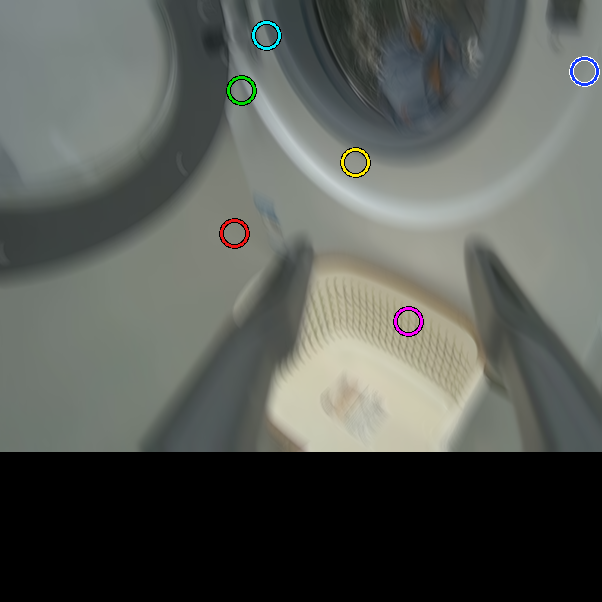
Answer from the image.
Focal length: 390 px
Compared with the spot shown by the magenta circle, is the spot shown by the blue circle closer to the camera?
Yep.

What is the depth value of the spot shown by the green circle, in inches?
Around 22.1 inches.

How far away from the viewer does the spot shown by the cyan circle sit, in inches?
Around 19.2 inches.

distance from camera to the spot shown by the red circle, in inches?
Around 34.8 inches.

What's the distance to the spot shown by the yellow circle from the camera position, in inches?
Around 19.3 inches.

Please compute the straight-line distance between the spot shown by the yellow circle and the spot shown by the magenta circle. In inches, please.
Around 8.8 inches.

